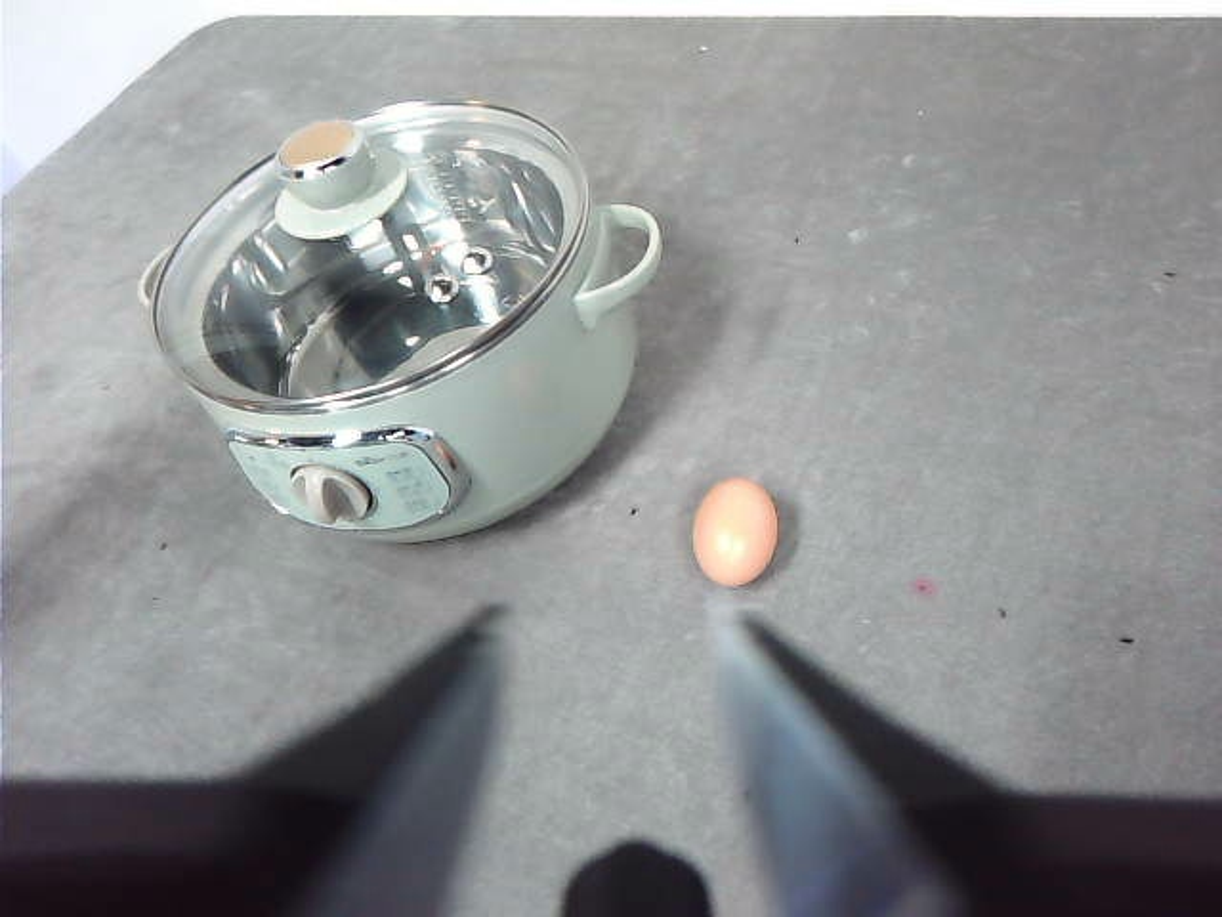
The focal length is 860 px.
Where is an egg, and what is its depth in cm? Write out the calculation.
Position in the image: (736, 533)
Edge pixels: (736, 478), (736, 587)
Span in the image = 587 - 478 = 109 px
Real span ≈ 5.5 cm
Depth = focal length · real span / span in the image = 860 · 5.5 / 109 = 43.4 cm
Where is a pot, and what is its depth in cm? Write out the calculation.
Position in the image: (518, 409)
Edge pixels: (243, 473), (580, 165)
Span in the image = √((580 - 243)² + (473 - 165)²) = 457 px
Real span ≈ 23.5 cm
Depth = focal length · real span / span in the image = 860 · 23.5 / 457 = 44.2 cm
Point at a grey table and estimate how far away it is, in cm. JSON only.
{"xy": [993, 287], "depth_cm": 52.4}
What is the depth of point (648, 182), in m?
0.651
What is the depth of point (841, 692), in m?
0.100
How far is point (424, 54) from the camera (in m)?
0.838
